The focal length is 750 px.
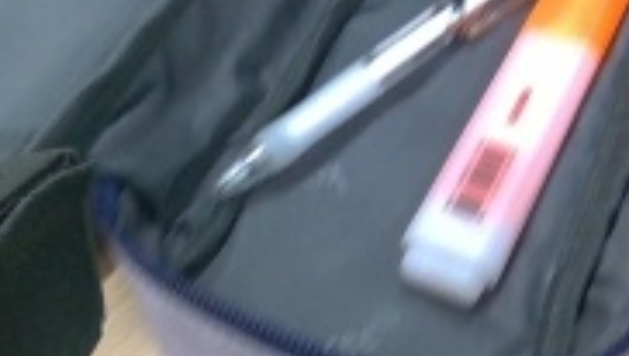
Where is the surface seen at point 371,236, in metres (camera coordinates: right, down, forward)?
(0.016, 0.015, 0.197)

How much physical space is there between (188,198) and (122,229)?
2.5 cm

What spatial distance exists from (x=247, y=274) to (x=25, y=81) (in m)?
0.075

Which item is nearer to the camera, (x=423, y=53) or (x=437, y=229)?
(x=437, y=229)

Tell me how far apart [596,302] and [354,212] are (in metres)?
0.067

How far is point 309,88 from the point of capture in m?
0.226

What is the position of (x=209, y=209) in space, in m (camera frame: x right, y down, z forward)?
(-0.027, 0.008, 0.205)

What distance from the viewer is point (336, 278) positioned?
0.191 metres

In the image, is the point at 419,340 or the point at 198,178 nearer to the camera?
the point at 419,340

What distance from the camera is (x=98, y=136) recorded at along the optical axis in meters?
0.192

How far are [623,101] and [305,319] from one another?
10.7 cm

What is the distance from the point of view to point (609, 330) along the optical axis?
164 millimetres

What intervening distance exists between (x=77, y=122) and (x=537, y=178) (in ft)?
0.374

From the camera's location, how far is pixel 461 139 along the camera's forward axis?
0.197m

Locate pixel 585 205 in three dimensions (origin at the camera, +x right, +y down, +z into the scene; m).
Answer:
(0.071, 0.007, 0.189)

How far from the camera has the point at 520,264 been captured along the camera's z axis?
185 millimetres

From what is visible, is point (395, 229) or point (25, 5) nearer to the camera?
point (395, 229)

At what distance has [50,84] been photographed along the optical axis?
199 mm

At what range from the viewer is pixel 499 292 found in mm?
182

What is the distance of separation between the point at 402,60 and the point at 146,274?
9.6cm

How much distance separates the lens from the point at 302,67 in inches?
8.94
